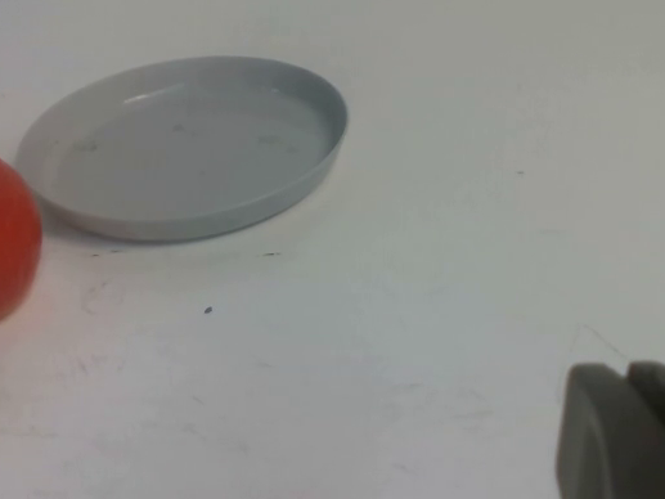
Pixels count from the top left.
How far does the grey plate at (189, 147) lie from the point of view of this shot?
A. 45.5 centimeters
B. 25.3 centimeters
A.
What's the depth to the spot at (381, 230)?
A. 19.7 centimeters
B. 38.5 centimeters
B.
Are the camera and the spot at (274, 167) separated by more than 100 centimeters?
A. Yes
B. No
B.
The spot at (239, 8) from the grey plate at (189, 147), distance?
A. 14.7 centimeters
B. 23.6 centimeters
B.
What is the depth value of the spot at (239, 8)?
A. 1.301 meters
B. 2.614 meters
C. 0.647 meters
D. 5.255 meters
C.
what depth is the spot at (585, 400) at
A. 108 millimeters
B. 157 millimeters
A.
